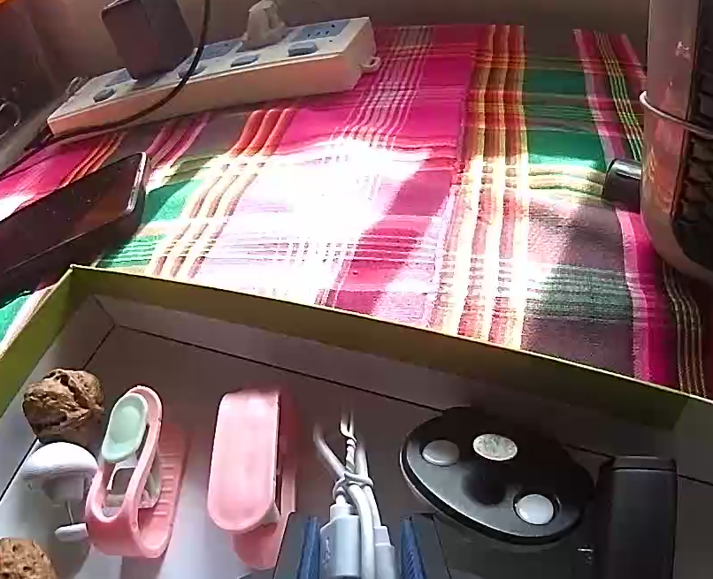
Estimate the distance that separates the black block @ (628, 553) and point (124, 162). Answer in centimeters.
~31.2cm

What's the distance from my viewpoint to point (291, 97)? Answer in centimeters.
~32.8cm

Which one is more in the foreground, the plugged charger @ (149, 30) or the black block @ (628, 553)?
the black block

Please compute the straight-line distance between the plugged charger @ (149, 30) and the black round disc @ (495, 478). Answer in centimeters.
~36.4cm

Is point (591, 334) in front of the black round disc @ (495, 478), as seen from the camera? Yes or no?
no

